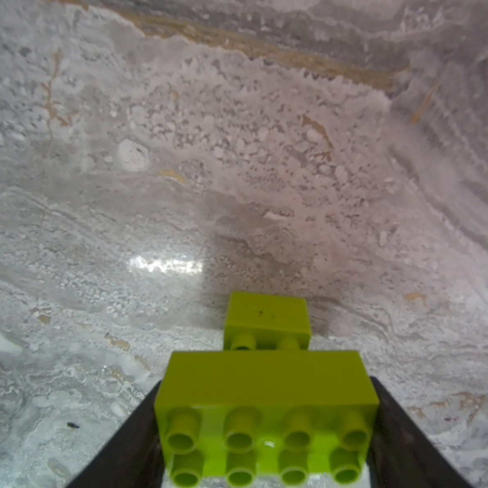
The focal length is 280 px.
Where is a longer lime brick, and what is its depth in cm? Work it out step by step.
Position in the image: (264, 412)
Opposite edges: (157, 419), (375, 416)
Size in the image = sqrt((375 - 157)^2 + (419 - 416)^2) = 218 px
Physical size ≈ 6.0 cm
Depth = focal length * physical size / size in the image = 280 * 6.0 / 218 = 7.7 cm
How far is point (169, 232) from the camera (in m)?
0.106
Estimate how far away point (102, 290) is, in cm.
11.8
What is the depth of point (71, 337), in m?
0.129
